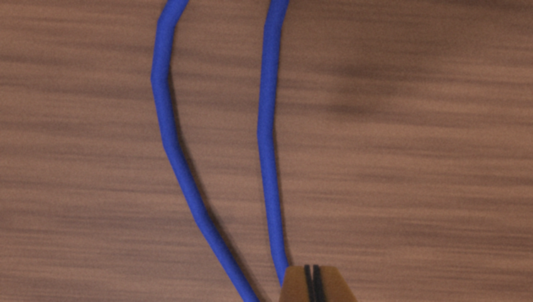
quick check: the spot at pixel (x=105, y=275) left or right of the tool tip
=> left
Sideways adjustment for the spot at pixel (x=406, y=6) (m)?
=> 0.035m to the right
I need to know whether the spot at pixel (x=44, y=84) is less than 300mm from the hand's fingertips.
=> yes
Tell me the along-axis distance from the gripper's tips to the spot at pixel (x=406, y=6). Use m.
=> 0.056m
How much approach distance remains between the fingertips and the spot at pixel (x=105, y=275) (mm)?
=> 56mm
